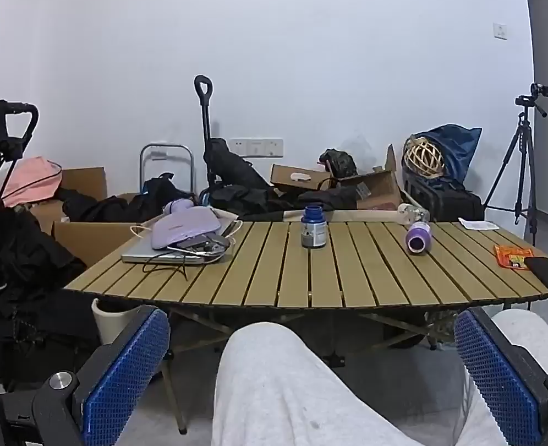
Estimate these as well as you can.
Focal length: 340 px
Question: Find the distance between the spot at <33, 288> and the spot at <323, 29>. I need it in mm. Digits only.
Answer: 1579

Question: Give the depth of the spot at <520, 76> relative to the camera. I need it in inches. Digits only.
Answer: 52

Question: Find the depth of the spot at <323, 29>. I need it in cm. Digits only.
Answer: 139

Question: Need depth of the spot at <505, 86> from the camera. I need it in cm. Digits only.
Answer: 136

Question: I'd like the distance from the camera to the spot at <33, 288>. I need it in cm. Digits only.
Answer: 86

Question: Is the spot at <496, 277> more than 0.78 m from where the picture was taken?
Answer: No

